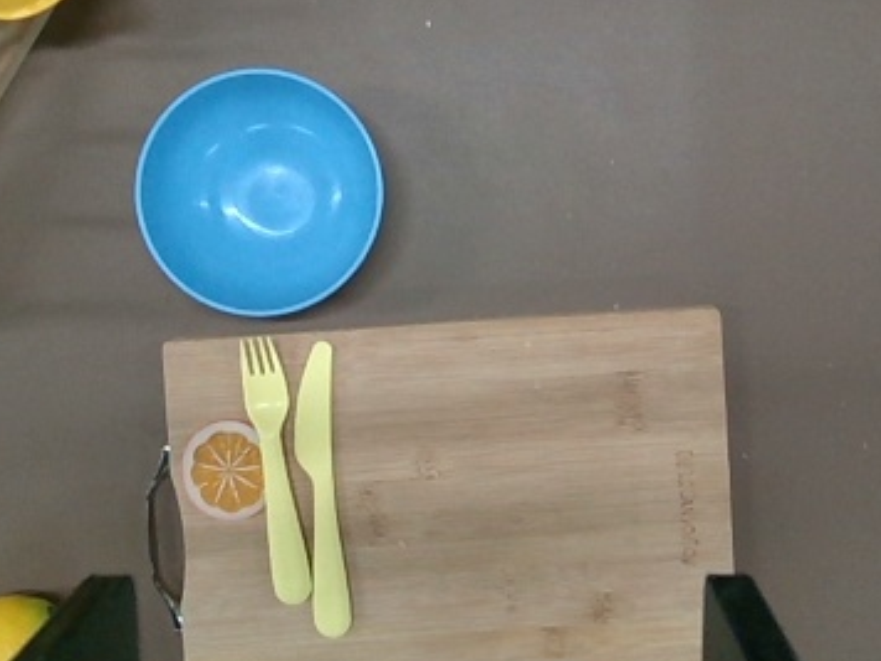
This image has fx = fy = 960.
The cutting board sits 0.57 meters from the camera.
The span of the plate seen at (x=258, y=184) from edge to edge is 0.14 meters.
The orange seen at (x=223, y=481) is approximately 0.05 meters in width.
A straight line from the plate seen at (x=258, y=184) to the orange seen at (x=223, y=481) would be 0.18 meters long.
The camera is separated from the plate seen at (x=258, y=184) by 0.57 meters.
